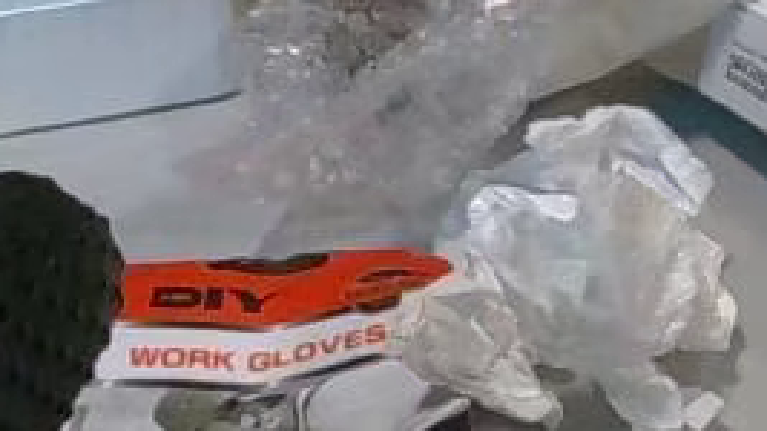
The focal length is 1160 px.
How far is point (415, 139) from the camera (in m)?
0.217
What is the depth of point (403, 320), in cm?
17.3
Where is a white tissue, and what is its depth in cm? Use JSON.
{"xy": [578, 245], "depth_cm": 17.9}
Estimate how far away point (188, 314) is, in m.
0.200
